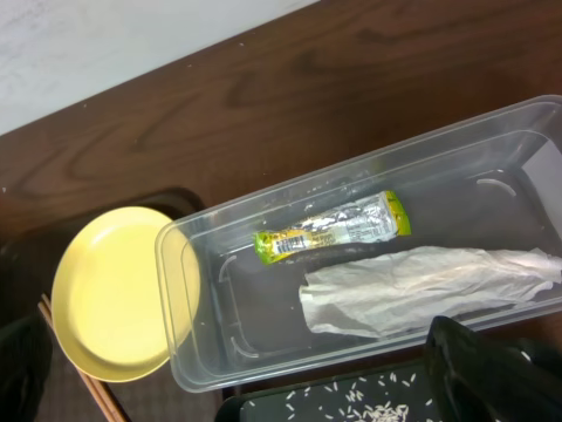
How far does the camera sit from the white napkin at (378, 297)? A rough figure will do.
32 cm
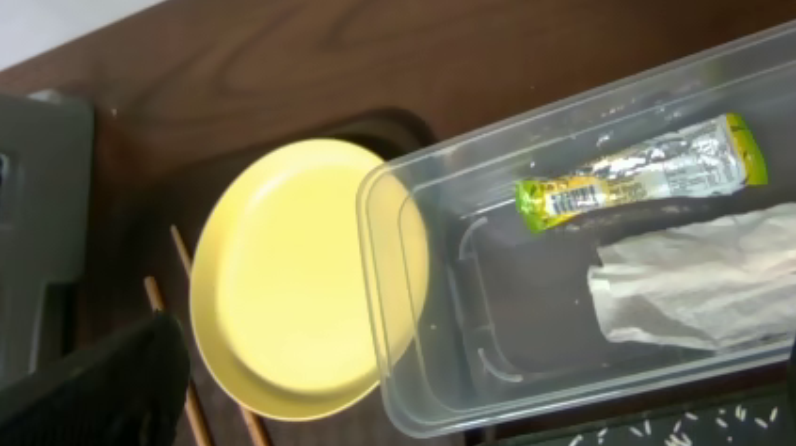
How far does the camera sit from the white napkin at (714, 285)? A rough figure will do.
32 cm
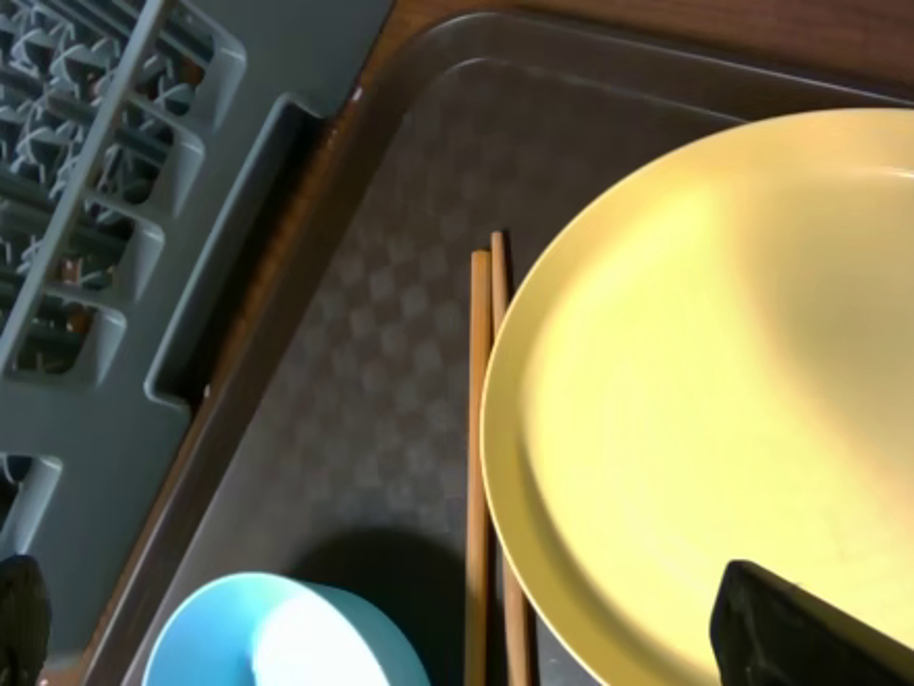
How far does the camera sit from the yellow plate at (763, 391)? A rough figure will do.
21 cm
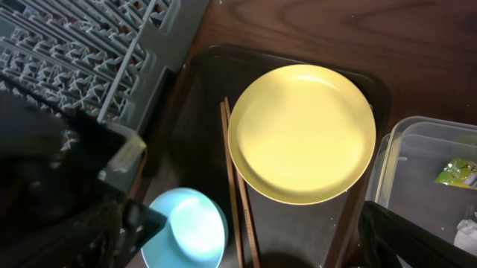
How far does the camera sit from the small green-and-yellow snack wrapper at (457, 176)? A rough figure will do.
24 cm
